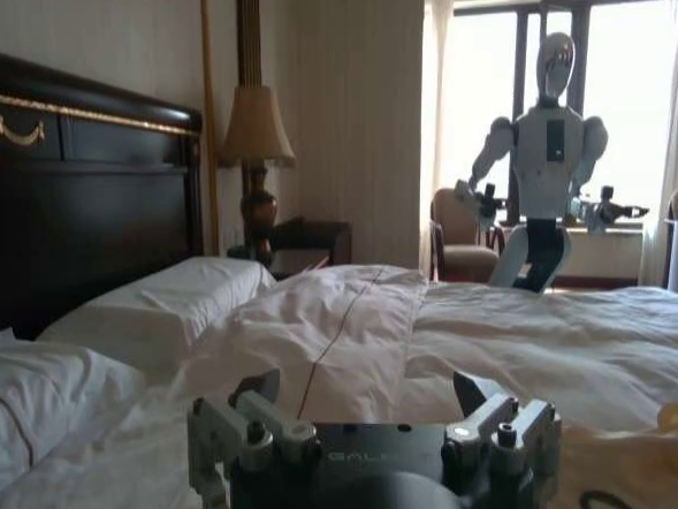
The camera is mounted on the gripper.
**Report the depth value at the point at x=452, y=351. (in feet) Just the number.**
3.1

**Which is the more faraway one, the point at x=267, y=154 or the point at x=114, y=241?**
point at x=267, y=154

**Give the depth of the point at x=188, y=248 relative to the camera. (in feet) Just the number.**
6.0

